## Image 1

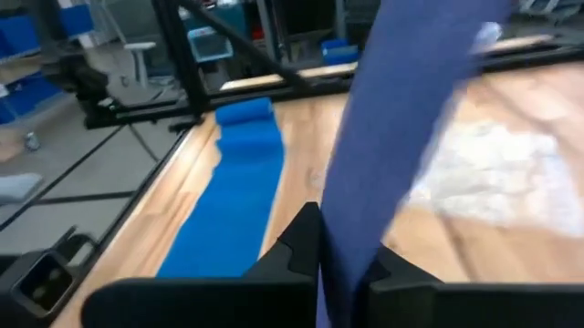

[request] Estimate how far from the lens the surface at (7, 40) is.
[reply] around 263 centimeters
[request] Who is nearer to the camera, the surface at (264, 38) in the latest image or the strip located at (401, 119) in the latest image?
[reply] the strip located at (401, 119) in the latest image
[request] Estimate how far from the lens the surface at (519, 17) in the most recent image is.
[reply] around 289 centimeters
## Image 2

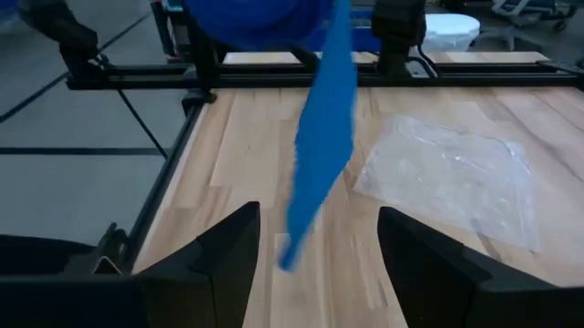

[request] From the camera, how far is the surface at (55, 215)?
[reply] around 138 centimeters
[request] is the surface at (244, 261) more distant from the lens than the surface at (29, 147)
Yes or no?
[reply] no
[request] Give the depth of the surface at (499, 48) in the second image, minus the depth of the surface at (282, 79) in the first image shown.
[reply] 220 centimeters
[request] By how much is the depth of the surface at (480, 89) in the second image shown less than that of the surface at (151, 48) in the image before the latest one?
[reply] 190 centimeters
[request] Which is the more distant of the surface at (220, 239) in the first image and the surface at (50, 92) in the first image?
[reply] the surface at (50, 92) in the first image
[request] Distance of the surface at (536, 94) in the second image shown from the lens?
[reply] around 55 centimeters
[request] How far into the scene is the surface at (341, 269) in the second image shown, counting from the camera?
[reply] around 29 centimeters
